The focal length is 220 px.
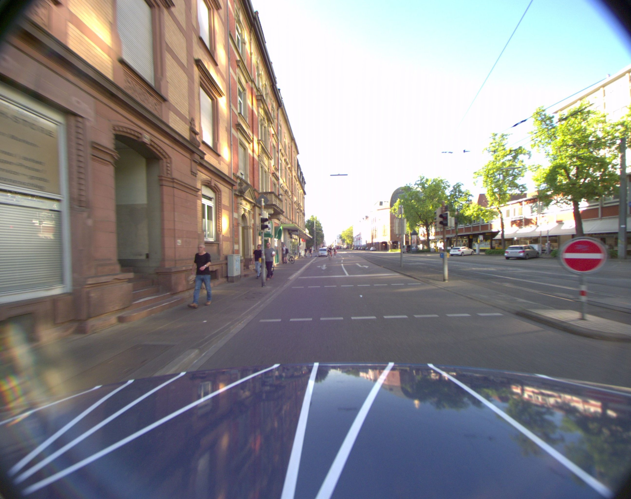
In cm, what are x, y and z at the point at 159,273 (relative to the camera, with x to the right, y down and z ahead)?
(-428, 57, 603)

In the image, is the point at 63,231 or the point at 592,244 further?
the point at 592,244

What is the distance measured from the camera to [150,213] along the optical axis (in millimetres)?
6143

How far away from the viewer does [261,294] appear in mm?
8459

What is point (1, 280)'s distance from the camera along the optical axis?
321 cm

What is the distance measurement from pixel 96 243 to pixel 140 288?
2.03 metres

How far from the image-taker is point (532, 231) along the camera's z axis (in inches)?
1221

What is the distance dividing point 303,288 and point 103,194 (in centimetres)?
696

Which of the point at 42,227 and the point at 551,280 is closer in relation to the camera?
the point at 42,227

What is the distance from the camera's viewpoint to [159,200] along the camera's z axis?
6.03m

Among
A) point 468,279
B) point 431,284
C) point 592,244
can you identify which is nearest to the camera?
point 431,284

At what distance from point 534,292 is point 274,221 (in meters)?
16.6

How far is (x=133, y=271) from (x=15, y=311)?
9.80 feet

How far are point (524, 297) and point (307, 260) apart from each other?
76.9ft

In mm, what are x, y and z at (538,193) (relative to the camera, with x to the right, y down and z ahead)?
(22513, -5924, 22508)

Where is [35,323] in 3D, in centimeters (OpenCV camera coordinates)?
(-441, 113, 348)

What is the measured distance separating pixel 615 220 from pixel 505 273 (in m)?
22.1

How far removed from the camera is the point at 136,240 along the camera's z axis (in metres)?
6.22

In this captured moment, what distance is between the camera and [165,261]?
20.1ft

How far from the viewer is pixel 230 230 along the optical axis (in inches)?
421

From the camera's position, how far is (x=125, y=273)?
20.0 ft

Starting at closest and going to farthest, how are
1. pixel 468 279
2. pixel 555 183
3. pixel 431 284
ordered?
pixel 431 284, pixel 468 279, pixel 555 183

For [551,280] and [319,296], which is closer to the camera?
[319,296]
